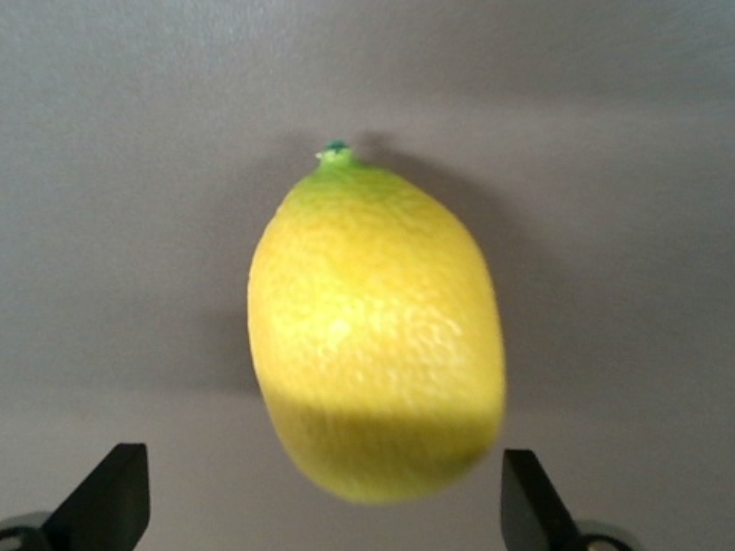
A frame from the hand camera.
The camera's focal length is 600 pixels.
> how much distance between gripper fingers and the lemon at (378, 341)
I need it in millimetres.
62 millimetres.
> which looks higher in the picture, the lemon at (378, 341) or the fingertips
The lemon at (378, 341).
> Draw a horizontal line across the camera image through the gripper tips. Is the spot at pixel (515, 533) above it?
No.
